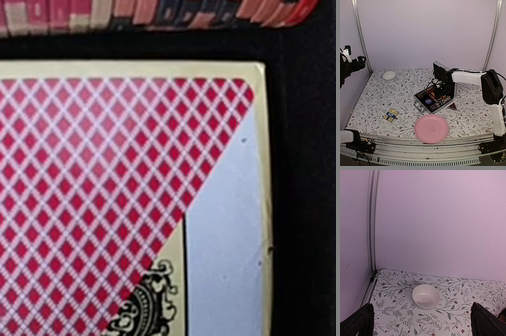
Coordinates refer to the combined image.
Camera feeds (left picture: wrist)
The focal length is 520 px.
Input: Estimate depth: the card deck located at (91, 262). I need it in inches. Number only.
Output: 3.3
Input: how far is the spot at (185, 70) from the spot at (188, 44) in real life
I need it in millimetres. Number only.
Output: 5
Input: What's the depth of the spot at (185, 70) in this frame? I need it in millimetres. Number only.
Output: 85
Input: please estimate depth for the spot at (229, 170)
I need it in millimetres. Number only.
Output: 88
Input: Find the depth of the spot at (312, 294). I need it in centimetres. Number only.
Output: 9.4
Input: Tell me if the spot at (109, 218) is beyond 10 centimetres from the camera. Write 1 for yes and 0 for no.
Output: 0
